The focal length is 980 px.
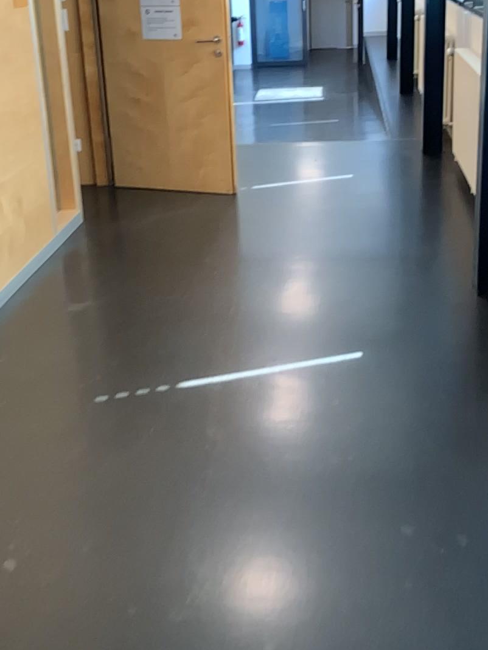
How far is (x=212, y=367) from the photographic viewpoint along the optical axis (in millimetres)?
3897

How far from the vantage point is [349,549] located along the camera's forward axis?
273 centimetres

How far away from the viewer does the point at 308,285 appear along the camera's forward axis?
4699 millimetres

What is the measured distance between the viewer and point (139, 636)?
244 cm

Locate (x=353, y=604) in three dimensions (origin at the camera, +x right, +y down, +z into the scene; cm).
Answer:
(28, 70, 251)

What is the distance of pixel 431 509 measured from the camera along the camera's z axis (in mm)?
2894

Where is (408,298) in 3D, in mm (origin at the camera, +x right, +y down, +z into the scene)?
(754, -119, 4462)

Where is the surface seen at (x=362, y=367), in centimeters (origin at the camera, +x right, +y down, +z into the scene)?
(46, 16, 383)

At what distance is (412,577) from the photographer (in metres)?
2.60

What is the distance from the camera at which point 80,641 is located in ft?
7.99

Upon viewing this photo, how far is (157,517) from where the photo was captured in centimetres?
293

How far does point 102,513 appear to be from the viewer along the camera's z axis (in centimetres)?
296
